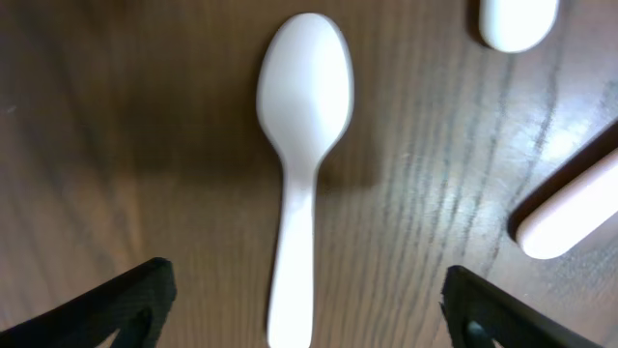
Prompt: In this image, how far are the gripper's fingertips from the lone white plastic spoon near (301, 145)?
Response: 5.6 cm

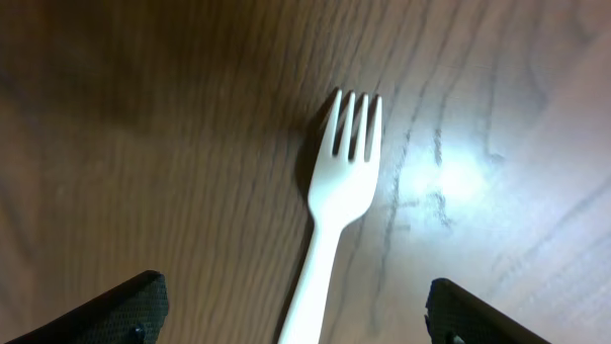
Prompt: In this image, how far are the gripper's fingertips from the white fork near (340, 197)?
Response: 4.8 cm

